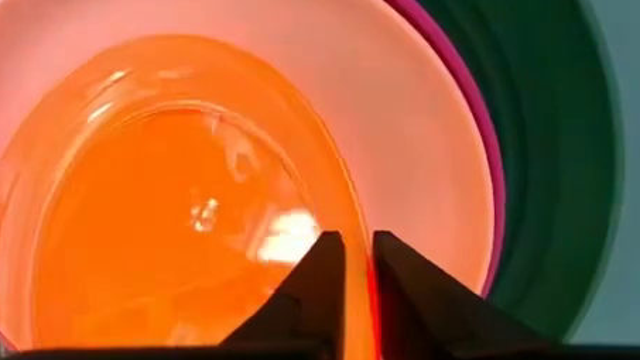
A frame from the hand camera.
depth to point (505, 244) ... 0.160m.
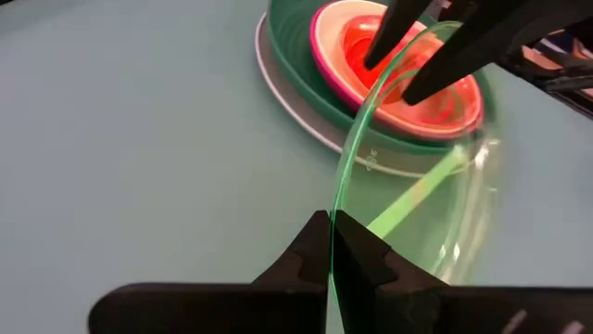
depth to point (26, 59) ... 0.215m.
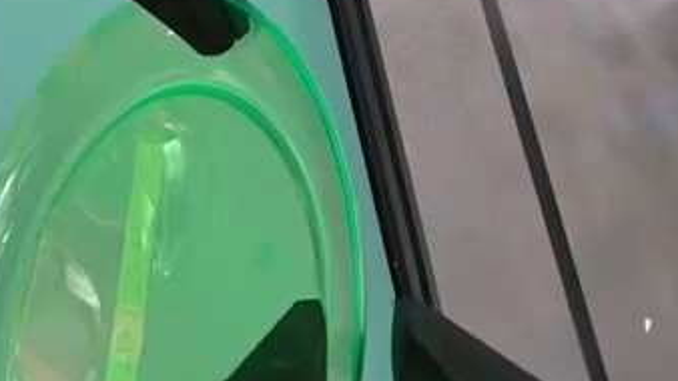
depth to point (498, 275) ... 1.673m.
